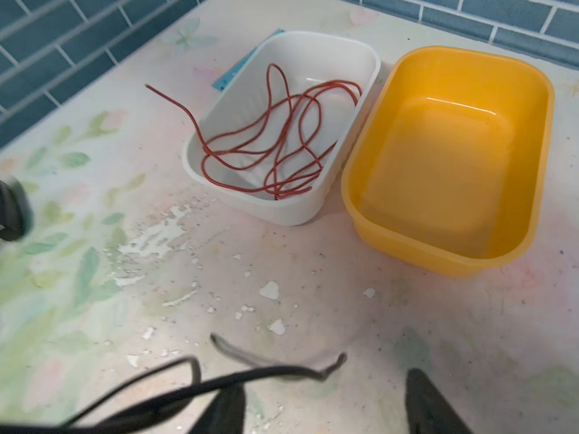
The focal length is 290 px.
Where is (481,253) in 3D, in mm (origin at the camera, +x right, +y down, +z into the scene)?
(190, 34, 270)

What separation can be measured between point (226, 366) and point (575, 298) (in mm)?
325

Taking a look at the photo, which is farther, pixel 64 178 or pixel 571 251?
pixel 64 178

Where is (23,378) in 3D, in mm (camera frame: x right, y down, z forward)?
(-258, 148, 319)

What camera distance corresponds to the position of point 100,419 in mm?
284

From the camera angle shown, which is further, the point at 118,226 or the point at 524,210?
the point at 118,226

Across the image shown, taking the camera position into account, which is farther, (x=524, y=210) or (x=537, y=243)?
(x=537, y=243)

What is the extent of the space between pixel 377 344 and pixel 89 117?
0.53 m

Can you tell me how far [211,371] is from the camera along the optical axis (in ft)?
0.92

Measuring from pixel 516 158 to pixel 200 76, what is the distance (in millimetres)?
467

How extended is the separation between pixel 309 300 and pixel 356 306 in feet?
0.15

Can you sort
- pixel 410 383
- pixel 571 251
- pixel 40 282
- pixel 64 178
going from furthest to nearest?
pixel 64 178 > pixel 40 282 > pixel 571 251 > pixel 410 383

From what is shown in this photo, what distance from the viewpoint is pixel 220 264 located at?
330 millimetres

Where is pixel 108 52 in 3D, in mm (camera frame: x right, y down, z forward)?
(-334, -289, 596)

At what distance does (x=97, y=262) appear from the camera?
1.201 feet

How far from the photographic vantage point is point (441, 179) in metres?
0.32

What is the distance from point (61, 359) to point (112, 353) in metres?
0.05

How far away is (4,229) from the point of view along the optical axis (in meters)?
0.39

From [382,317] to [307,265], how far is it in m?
0.09

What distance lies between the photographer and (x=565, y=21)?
358 mm

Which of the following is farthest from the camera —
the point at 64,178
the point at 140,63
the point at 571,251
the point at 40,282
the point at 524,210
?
the point at 140,63

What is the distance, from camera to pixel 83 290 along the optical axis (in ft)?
1.15

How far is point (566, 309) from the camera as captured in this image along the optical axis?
0.23 m
